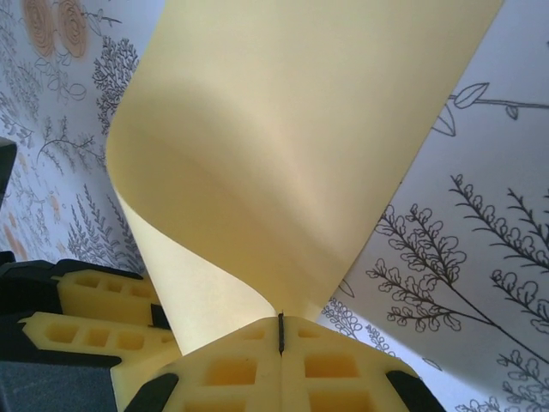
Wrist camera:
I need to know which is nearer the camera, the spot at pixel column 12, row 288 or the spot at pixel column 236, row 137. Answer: The spot at pixel column 236, row 137.
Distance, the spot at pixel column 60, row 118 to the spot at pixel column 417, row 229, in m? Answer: 0.21 meters.
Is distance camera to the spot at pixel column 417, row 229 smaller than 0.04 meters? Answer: No.
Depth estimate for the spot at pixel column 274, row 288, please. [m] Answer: 0.10 meters.
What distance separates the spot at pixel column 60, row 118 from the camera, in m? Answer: 0.20 meters.
